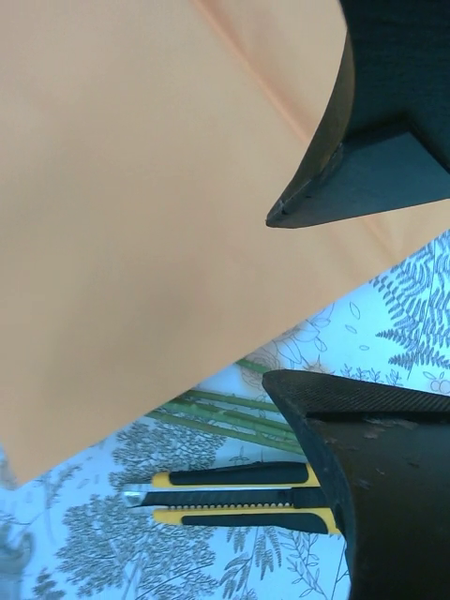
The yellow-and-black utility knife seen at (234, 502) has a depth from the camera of 22.5 centimeters.
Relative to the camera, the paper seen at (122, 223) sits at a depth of 28.5 centimeters.
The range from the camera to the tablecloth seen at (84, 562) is 23.8 centimeters.
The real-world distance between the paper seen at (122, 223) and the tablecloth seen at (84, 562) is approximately 23.7 centimeters.
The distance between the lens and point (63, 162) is 30.1 centimeters.
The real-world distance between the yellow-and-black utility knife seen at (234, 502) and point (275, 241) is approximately 17.8 centimeters.
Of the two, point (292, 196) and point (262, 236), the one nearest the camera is point (292, 196).
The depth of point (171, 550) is 23.5 centimeters.
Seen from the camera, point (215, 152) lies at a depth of 29.2 centimeters.
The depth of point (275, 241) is 27.2 centimeters.
